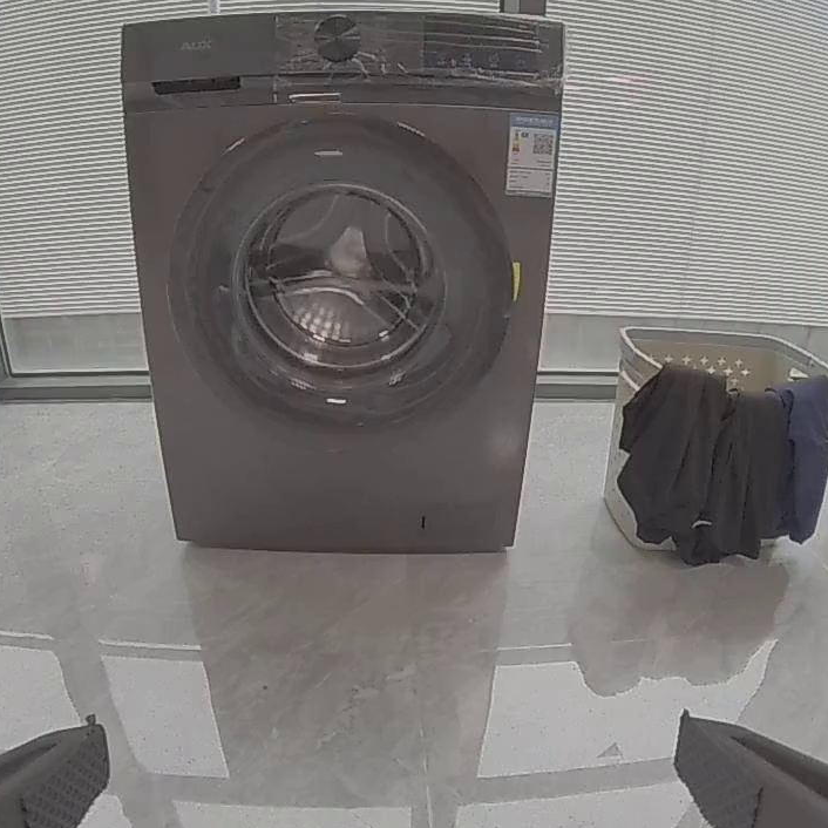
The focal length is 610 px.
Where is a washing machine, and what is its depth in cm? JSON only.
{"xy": [337, 180], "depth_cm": 77.5}
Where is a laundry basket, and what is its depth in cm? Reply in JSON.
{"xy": [751, 361], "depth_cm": 113.1}
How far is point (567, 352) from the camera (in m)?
1.731
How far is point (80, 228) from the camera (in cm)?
152.0
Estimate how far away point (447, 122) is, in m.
0.742
